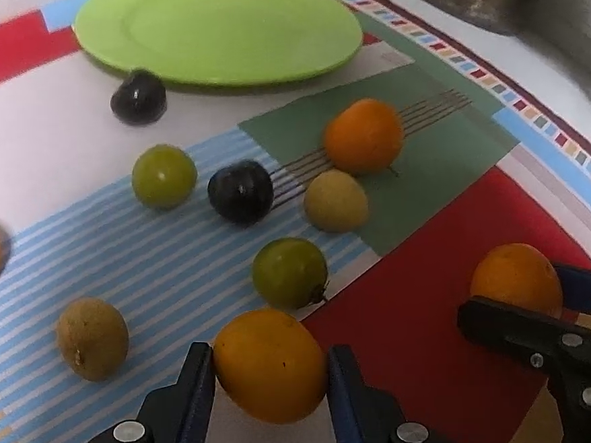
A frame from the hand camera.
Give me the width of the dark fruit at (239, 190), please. 0.027 m
